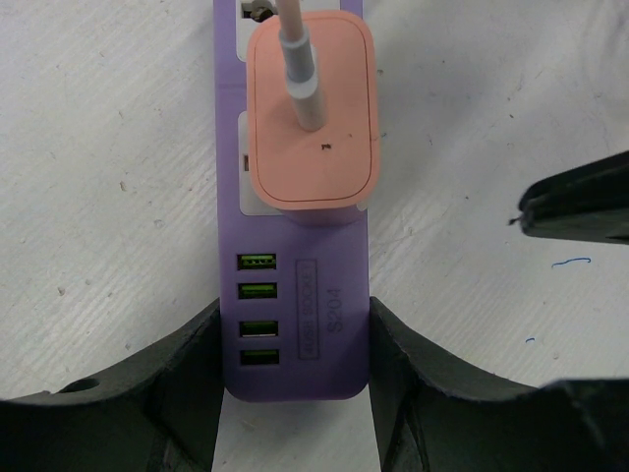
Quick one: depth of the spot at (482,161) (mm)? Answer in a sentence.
Relative to the camera, the spot at (482,161) sits at a depth of 177 millimetres.

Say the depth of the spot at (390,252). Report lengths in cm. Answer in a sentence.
Seen from the camera, the spot at (390,252) lies at a depth of 16.7 centimetres.

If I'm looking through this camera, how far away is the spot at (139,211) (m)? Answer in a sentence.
The distance between the lens and the spot at (139,211) is 0.143 metres.

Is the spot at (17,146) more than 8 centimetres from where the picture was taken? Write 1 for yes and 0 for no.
1

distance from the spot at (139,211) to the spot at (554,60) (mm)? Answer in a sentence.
A string stretched from the spot at (139,211) to the spot at (554,60) would measure 203 millimetres.

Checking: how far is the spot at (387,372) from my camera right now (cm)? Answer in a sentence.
In camera coordinates, the spot at (387,372) has a depth of 10.2 centimetres.

